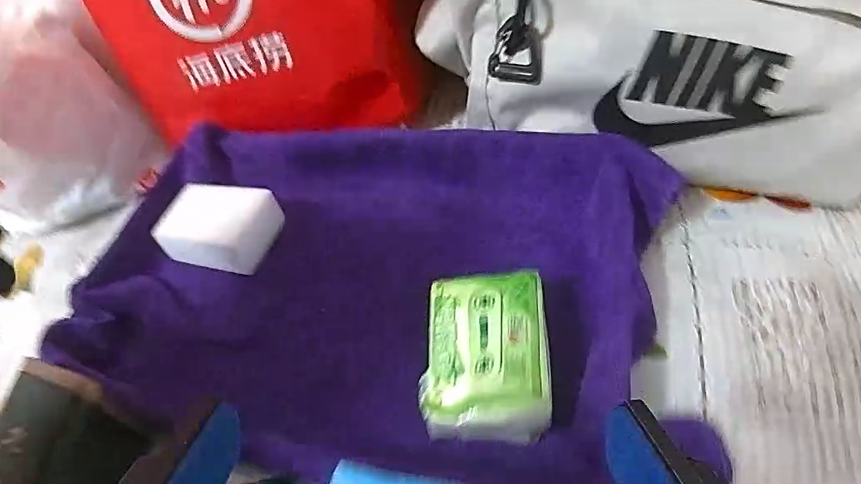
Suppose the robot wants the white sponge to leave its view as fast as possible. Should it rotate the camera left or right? right
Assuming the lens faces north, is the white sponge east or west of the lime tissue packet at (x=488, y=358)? west
